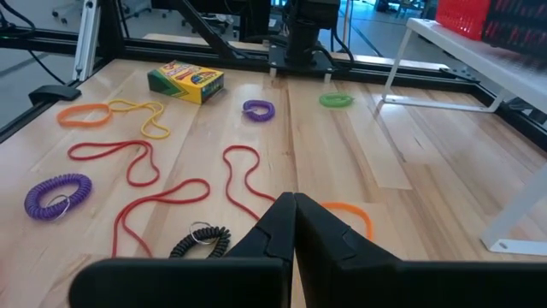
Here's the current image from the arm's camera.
1. If this photo were printed on thin paper and viewed from the back against a light, which side would the yellow-and-green crayon box at (186,81) be on, right or left?
a. left b. right
b.
2. Reading the photo left to right like a line of English text, do you come to the yellow-and-green crayon box at (186,81) after or before the photo's centre?
a. before b. after
a.
3. Going by the picture, should the red basket at (460,13) be shifted right or left to make it more off-centre?
a. right b. left
a.
